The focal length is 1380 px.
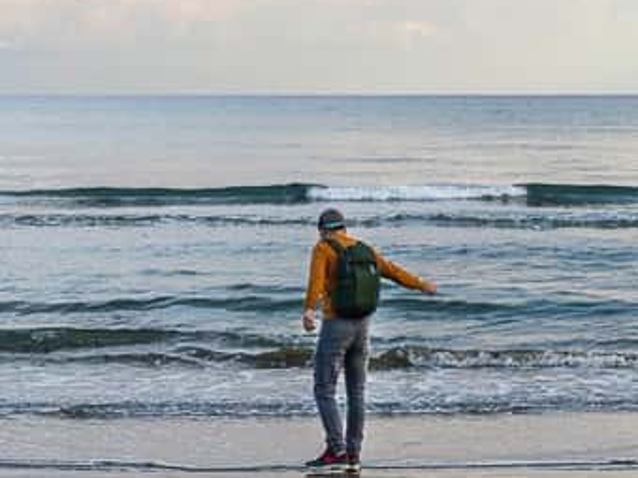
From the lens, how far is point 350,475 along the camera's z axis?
903 cm

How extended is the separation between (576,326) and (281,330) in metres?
3.66

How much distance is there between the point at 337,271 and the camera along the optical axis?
9.07 m

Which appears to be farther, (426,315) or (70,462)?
(426,315)

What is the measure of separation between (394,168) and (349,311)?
1555 inches

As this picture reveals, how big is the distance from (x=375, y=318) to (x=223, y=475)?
8.82m

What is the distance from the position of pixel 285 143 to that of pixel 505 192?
31254 millimetres

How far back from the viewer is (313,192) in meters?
37.4

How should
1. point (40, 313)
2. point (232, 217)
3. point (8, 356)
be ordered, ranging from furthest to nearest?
1. point (232, 217)
2. point (40, 313)
3. point (8, 356)

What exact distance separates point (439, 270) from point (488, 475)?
1401 centimetres

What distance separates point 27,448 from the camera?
1027 cm

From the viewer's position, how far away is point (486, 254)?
2429 cm

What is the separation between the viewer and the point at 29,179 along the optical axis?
142 feet

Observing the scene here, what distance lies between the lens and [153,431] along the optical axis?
36.1 ft

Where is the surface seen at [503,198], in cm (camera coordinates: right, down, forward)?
(480, -105, 3603)

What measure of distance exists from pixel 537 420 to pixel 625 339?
521cm

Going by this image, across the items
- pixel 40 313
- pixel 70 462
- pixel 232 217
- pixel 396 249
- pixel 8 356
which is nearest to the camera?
pixel 70 462

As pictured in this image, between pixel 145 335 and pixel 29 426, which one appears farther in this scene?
pixel 145 335

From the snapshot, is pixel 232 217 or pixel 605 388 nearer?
pixel 605 388

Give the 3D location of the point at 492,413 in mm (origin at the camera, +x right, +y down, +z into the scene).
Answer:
(1450, 1458, 11605)

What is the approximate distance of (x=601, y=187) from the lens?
3780 centimetres

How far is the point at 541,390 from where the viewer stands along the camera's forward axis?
41.8ft

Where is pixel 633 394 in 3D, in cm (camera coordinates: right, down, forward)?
(284, 140, 1252)
